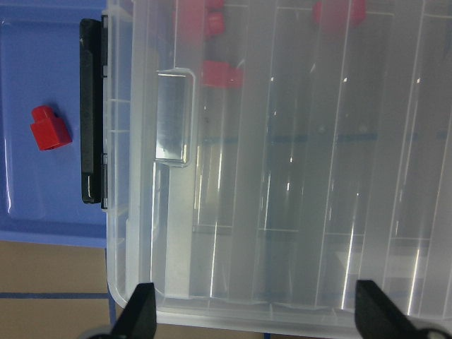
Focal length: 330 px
For my lab report, what is the width of the black bar? Roughly is fine. Answer: 2 cm
Tell me the distance from the camera to the black bar. Roughly is fine. Answer: 31 cm
Before I go further, how long is the black bar? Roughly is fine. Answer: 17 cm
